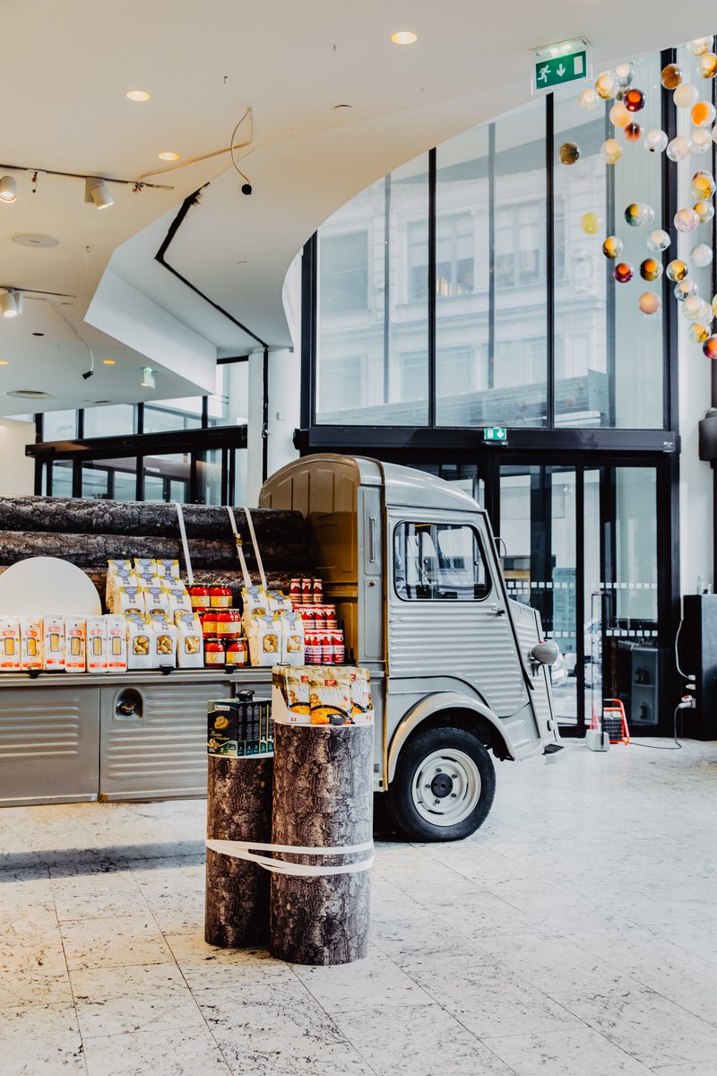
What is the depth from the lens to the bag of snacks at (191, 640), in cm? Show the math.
Edges: (188, 611), (191, 668)
Physical size across the line of sight: about 30.7 cm
Apparent size = sqrt((191 - 188)^2 + (668 - 611)^2) = 57 px
Focal length: about 980 px
Distance = focal length * physical size / apparent size = 980 * 30.7 / 57 = 527.8 cm
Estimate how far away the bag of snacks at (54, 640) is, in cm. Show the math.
Edges: (54, 616), (53, 671)
Physical size across the line of sight: about 27.2 cm
Apparent size = sqrt((54 - 53)^2 + (671 - 616)^2) = 55 px
Distance = focal length * physical size / apparent size = 980 * 27.2 / 55 = 484.7 cm
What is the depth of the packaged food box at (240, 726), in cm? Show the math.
Edges: (207, 726), (272, 726)
Physical size across the line of sight: about 27.8 cm
Apparent size = 272 - 207 = 65 px
Distance = focal length * physical size / apparent size = 980 * 27.8 / 65 = 419.1 cm
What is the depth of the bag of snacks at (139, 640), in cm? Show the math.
Edges: (139, 617), (140, 670)
Physical size across the line of sight: about 27.4 cm
Apparent size = sqrt((140 - 139)^2 + (670 - 617)^2) = 53 px
Distance = focal length * physical size / apparent size = 980 * 27.4 / 53 = 506.6 cm
